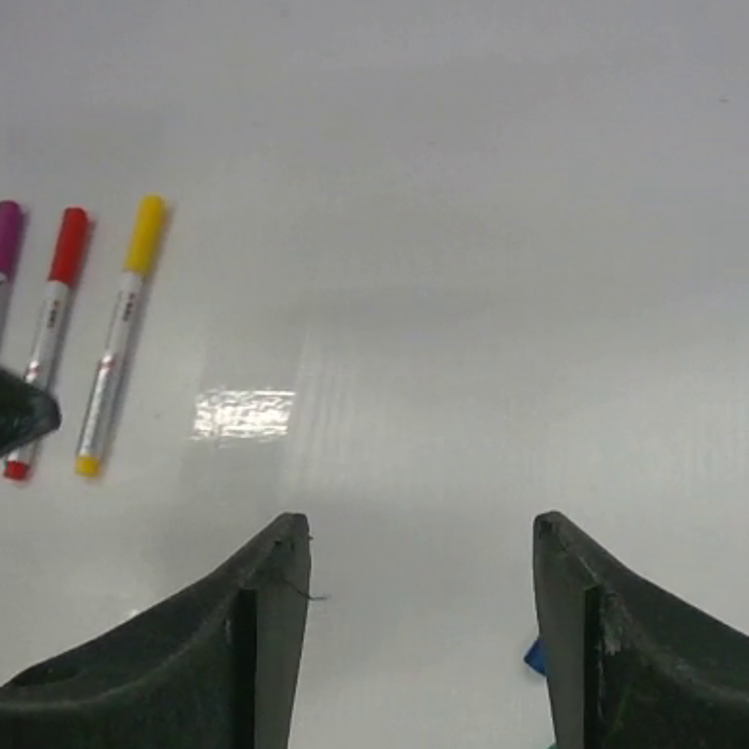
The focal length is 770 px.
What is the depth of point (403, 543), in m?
0.309
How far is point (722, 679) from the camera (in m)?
0.069
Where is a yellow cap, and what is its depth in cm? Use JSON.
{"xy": [150, 218], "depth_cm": 37.8}
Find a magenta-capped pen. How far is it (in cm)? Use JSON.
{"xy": [8, 218], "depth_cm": 39.7}
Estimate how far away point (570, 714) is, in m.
0.110
